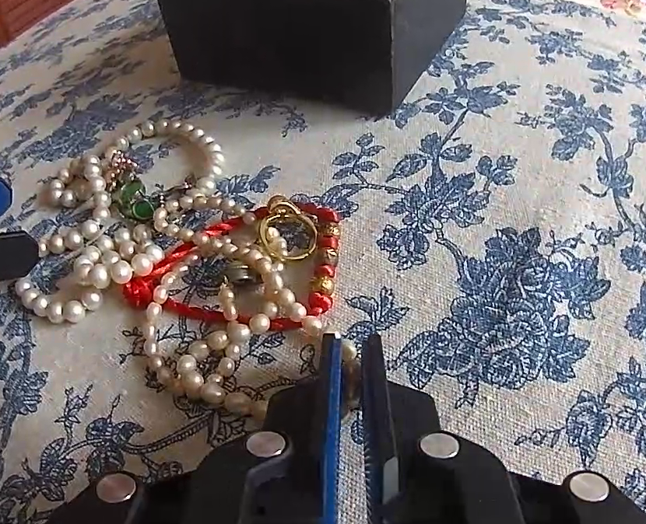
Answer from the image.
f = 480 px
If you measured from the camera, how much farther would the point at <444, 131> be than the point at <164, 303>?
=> 0.044 m.
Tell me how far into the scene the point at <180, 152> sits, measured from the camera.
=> 0.204 m.
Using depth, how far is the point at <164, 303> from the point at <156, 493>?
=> 0.082 m.
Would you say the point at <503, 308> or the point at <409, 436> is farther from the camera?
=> The point at <503, 308>.
